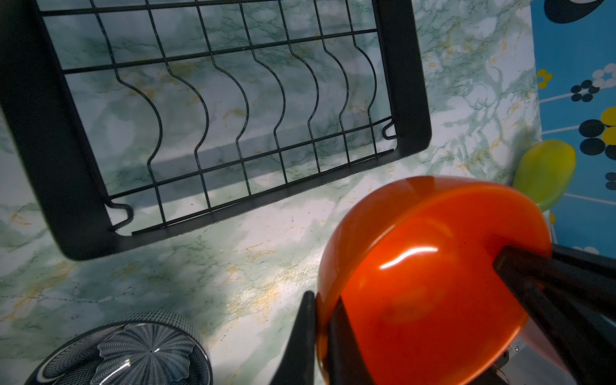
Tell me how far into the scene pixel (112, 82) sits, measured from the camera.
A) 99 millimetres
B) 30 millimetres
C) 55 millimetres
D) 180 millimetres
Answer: D
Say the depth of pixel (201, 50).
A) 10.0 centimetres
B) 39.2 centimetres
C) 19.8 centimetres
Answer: C
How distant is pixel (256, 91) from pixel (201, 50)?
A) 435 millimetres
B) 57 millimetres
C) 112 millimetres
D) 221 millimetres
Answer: B
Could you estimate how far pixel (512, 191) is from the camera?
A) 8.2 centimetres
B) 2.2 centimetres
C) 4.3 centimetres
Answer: A
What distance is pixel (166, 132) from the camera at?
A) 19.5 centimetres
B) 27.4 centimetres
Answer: A
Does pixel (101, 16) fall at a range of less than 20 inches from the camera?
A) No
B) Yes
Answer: B
